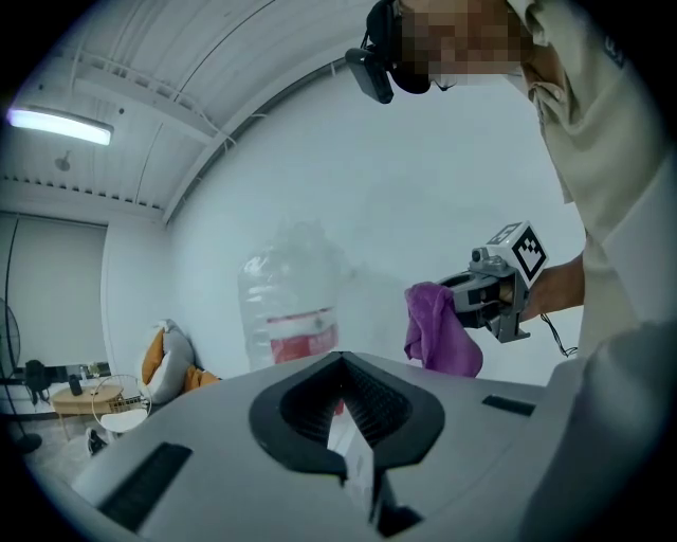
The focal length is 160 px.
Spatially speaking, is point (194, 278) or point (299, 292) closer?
point (299, 292)

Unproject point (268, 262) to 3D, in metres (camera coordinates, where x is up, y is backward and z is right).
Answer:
(0.021, -0.362, -0.167)

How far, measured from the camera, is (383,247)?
574mm

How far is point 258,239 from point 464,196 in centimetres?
102.0

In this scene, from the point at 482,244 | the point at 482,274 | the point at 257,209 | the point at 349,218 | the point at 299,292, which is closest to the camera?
the point at 482,274

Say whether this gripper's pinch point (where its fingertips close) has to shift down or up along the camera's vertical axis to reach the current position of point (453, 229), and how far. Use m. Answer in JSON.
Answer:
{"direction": "up", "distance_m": 0.197}

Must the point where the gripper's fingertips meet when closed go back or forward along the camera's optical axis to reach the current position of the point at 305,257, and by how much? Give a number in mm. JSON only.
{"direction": "forward", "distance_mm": 274}

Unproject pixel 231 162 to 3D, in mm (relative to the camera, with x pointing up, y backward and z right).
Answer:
(1066, -1212, -1049)

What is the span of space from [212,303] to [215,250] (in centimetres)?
44.7

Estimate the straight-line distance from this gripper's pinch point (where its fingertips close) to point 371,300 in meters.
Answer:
0.49

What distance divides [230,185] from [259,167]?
16.56 inches

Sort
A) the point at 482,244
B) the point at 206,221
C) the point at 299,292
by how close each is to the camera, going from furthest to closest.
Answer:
the point at 206,221
the point at 482,244
the point at 299,292

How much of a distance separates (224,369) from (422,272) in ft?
5.08

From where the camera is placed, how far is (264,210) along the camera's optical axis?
88.2cm

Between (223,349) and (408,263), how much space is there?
1.41 metres

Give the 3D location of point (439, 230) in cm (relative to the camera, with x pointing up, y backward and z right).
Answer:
(14.1, -49.0, 35.0)

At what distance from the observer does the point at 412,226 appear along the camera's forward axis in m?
0.53

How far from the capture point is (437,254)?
49.0 cm

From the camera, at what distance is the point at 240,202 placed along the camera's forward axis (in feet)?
3.35

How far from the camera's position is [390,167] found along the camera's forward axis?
575 mm

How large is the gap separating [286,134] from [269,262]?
1.09 metres

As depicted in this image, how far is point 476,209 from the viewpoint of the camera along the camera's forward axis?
0.43m

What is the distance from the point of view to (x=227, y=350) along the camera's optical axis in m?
1.00

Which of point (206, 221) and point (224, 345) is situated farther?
point (206, 221)

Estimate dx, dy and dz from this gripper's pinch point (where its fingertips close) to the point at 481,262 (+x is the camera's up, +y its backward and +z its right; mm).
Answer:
(66, -76, 201)

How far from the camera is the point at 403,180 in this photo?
55.1 centimetres

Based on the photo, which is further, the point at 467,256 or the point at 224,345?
the point at 224,345
